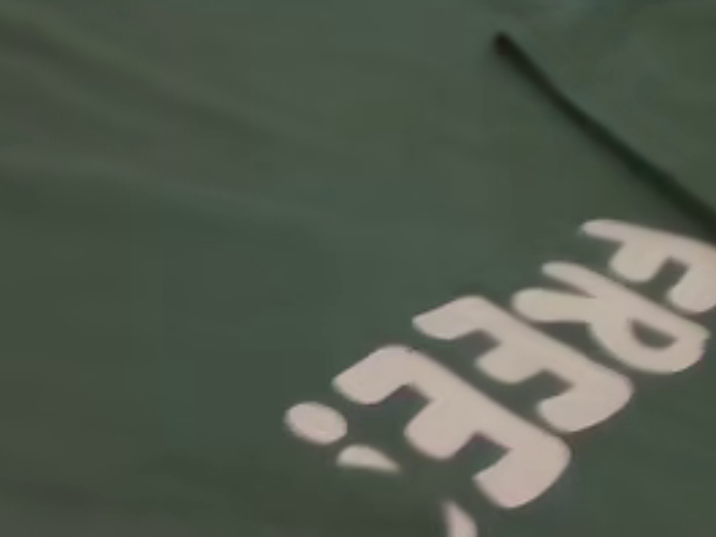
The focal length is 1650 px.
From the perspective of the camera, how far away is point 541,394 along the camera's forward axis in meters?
0.414

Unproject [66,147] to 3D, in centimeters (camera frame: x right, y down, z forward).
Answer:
(-8.0, -3.3, 45.2)

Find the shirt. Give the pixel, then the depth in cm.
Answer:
(42, 185), 42.9 cm

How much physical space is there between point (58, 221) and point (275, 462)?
0.096 metres

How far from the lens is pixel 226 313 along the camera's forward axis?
0.405 m

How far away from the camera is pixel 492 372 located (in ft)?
1.364

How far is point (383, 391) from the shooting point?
39.7 centimetres

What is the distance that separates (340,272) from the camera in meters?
0.435

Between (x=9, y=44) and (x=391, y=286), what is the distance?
0.148 metres

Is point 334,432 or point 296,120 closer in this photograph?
point 334,432

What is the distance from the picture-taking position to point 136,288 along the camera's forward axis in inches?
15.86

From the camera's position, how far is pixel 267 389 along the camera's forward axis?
15.15 inches

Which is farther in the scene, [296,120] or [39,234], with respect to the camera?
[296,120]

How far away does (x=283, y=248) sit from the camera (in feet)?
1.435

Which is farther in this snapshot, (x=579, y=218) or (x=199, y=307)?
(x=579, y=218)

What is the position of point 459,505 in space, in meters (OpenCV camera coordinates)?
(0.022, 0.052, 0.367)

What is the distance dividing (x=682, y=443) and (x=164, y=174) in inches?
6.12

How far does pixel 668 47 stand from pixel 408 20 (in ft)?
0.336
